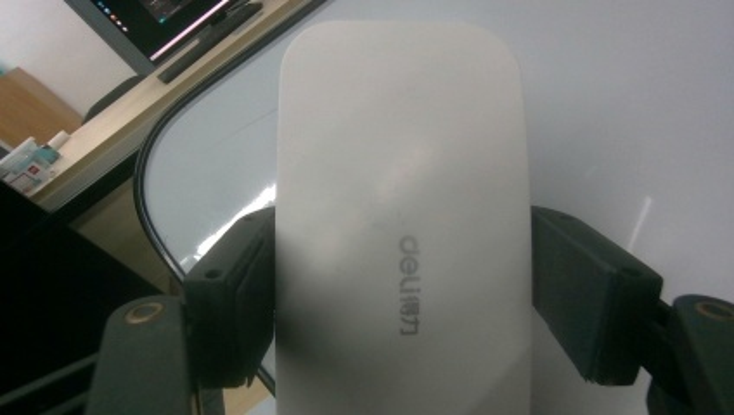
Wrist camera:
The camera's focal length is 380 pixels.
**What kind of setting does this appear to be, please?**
An indoor office or workspace

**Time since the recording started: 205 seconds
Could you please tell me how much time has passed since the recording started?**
205 seconds have passed since the recording started.

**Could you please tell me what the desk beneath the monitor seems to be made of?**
Light-coloured wood

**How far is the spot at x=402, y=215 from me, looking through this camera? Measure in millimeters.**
85 mm.

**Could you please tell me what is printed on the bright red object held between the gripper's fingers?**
The object between the fingers is white or light grey, not bright red, and it has the deli brand name printed on it.

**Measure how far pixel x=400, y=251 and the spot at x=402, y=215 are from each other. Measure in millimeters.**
8 mm.

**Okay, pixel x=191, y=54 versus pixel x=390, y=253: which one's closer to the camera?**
Pixel x=390, y=253.

